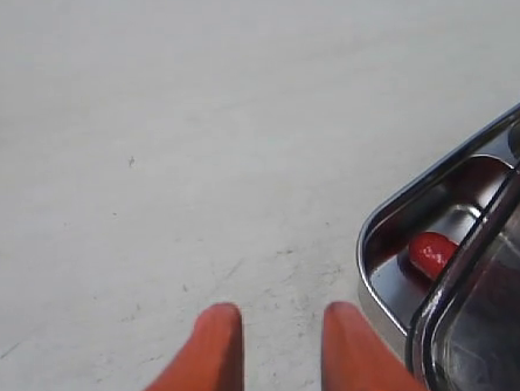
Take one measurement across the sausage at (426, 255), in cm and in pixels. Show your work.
True size ≈ 2.6 cm
Endpoints: (416, 270), (441, 234)
Size in pixels = √((441 - 416)² + (270 - 234)²) = 44 px
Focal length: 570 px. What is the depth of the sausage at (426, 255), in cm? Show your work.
Distance from the camera = focal length × true size / size in pixels = 570 × 2.6 / 44 = 33.7 cm
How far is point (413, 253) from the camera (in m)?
0.355
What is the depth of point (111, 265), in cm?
35.4
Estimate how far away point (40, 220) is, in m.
0.364
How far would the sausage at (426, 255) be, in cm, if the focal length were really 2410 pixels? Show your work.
Distance from the camera = focal length × true size / size in pixels = 2410 × 2.6 / 44 = 142.4 cm
